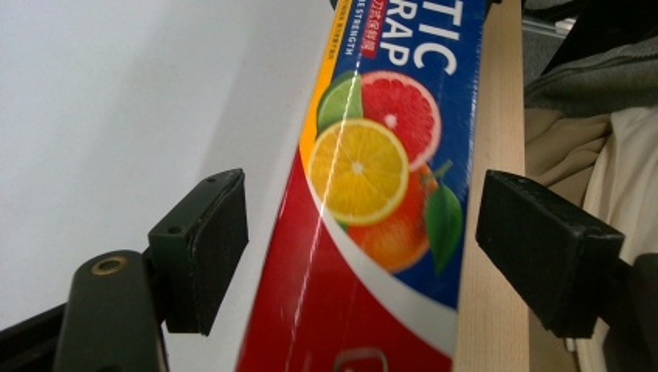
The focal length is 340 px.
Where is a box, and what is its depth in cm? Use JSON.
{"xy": [354, 310], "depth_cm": 8.6}
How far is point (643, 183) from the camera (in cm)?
21.8
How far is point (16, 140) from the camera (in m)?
0.201
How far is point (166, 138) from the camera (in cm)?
20.9
